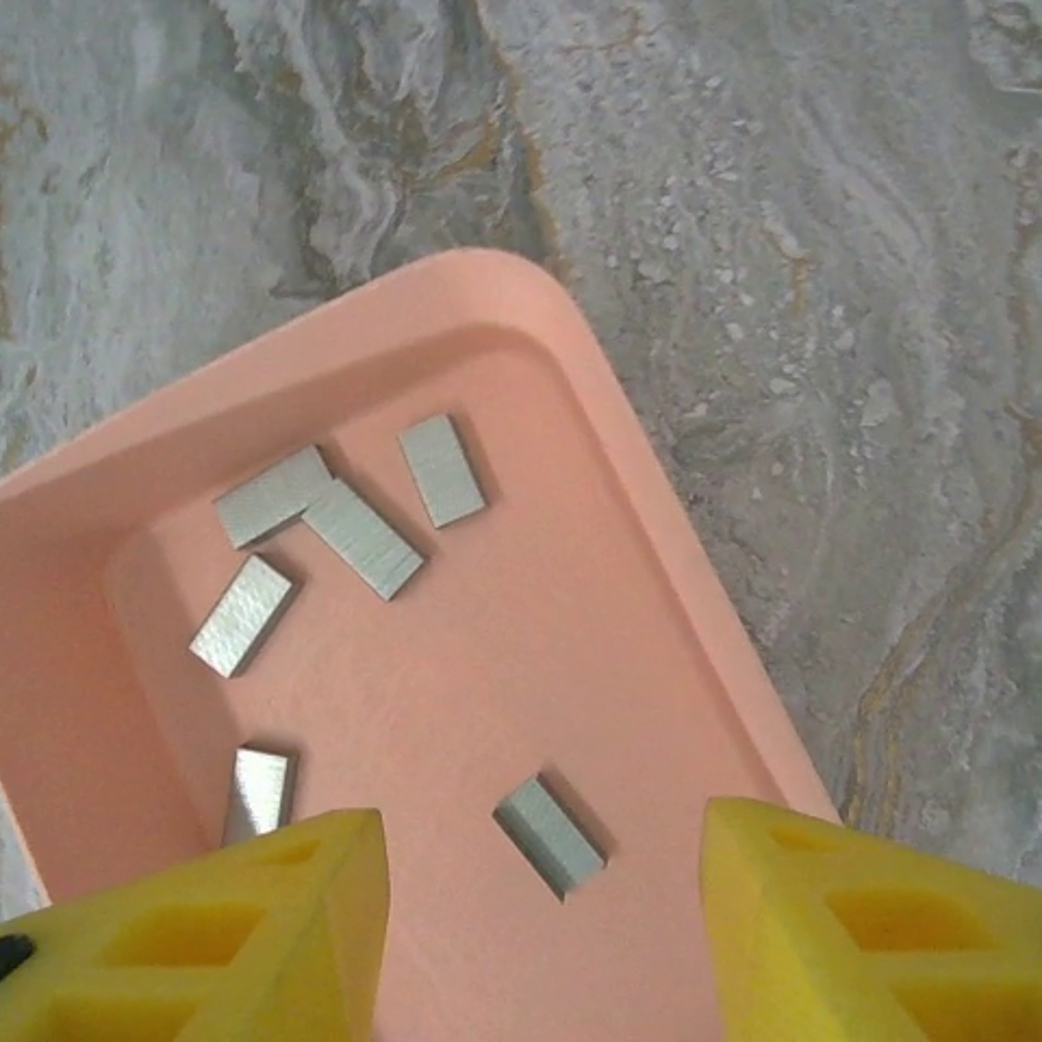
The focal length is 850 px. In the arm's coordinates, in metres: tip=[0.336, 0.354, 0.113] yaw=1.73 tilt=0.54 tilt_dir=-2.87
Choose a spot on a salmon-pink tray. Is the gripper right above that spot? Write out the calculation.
Salmon-pink tray: at (576, 630)
Going straight down, the gripper lands at: (570, 723)
Error right in the image ~ 0.001 m
Error up in the image ~ 0.020 m
Image right, in the arm's axes = (cos(yaw), sin(yaw)) = (cos(1.73), sin(1.73)) = (-0.159, 0.987)
Image up, in the arm's axes = (-sin(yaw), cos(yaw)) = (-0.987, -0.159)
Move = error right * image right + error up * image up = 0.001 * (-0.159, 0.987) + 0.020 * (-0.987, -0.159) = (-0.020, -0.002) m
Goal = tip + move = (0.336, 0.354) + (-0.020, -0.002) = (0.316, 0.352) m
Distance to move = sqrt((-0.020)**2 + (-0.002)**2) = 0.02010 m
Lined up (within 0.02 m)? 0.02010 >= 0.02, so no
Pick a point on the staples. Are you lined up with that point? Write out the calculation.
Staples: at (365, 537)
Going straight down, the gripper lands at: (570, 723)
Error right in the image ~ -0.044 m
Error up in the image ~ 0.041 m
Image right, in the arm's axes = (cos(yaw), sin(yaw)) = (cos(1.73), sin(1.73)) = (-0.159, 0.987)
Image up, in the arm's axes = (-sin(yaw), cos(yaw)) = (-0.987, -0.159)
Move = error right * image right + error up * image up = -0.044 * (-0.159, 0.987) + 0.041 * (-0.987, -0.159) = (-0.033, -0.050) m
Goal = tip + move = (0.336, 0.354) + (-0.033, -0.050) = (0.303, 0.304) m
Distance to move = sqrt((-0.033)**2 + (-0.050)**2) = 0.060 m
Lined up (within 0.02 m)? 0.060 >= 0.02, so no
